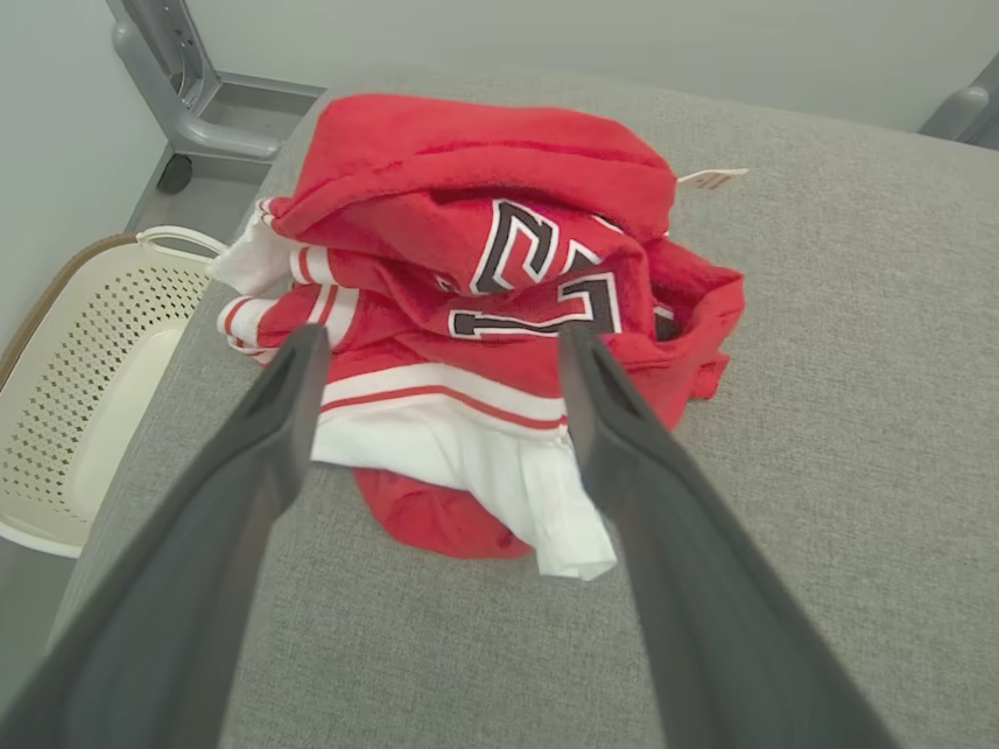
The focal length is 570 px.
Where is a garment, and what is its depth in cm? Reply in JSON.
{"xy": [464, 233], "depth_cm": 17.9}
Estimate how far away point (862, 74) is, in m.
0.615
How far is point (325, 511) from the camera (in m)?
0.269
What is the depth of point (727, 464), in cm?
26.7
